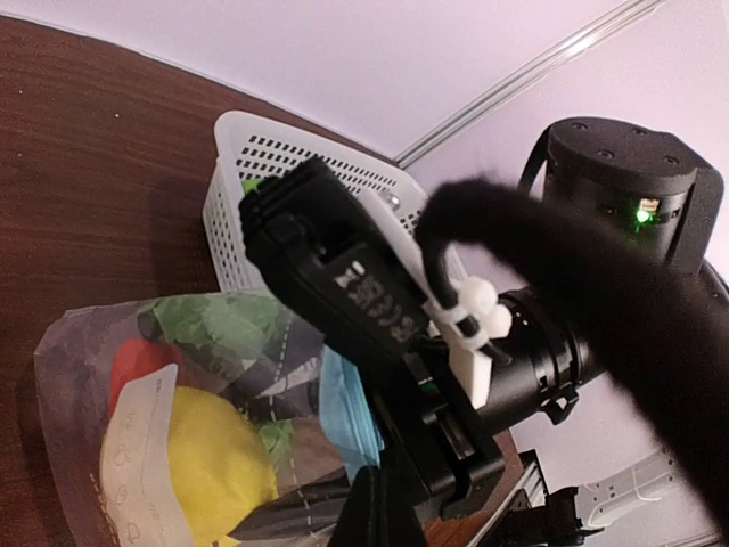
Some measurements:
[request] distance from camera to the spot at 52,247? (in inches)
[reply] Roughly 8.7 inches
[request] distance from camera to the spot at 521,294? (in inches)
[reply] Roughly 6.3 inches
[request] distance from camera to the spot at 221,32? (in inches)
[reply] Roughly 16.7 inches
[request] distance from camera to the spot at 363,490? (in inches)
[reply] Roughly 3.1 inches
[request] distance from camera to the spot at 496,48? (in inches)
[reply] Roughly 25.2 inches
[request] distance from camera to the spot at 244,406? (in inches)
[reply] Roughly 5.5 inches
